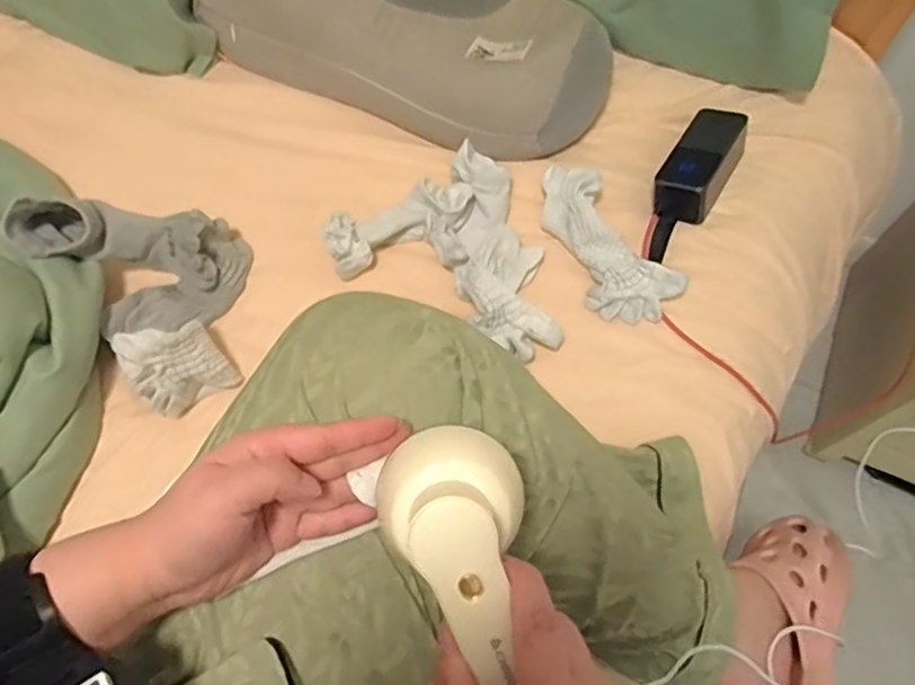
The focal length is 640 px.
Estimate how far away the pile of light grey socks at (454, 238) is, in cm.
62.3
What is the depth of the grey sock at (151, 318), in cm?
60.5
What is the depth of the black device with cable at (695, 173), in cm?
67.2
